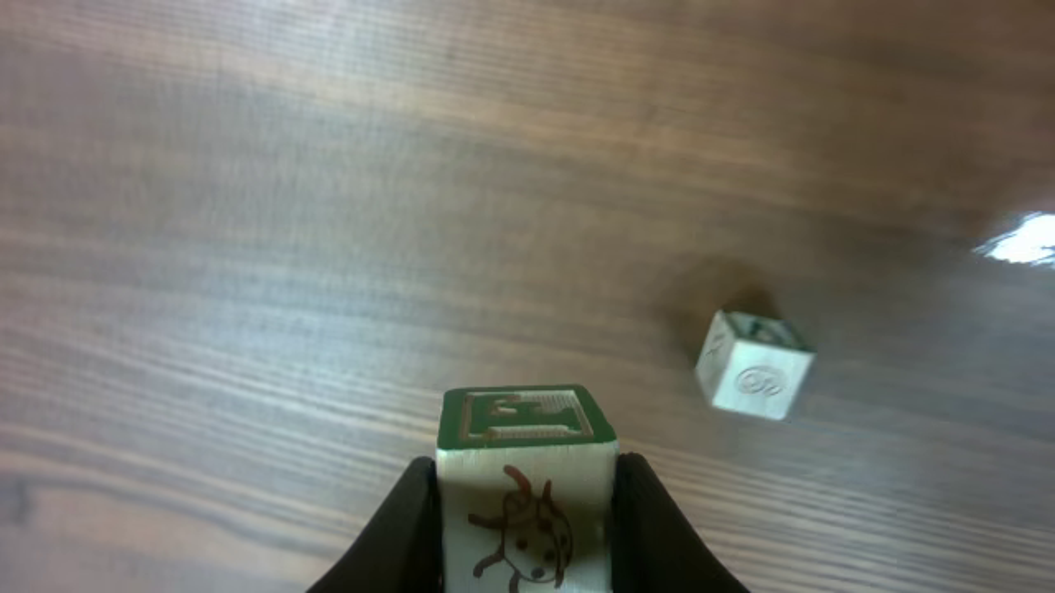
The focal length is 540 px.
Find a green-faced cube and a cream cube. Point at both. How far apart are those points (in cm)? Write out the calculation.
Green-faced cube: pixel (525, 447), depth ≈ 8.3 cm
Cream cube: pixel (755, 356), depth ≈ 19.5 cm
Gap in the image plane ≈ 8.3 cm
Depth gap = 19.5 − 8.3 = 11.2 cm
Total distance = √(gap in the image plane² + depth gap²) = √(8.3² + 11.2²) = 13.9 cm
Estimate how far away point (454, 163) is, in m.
0.209
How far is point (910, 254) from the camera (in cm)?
20.5
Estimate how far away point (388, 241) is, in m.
0.223
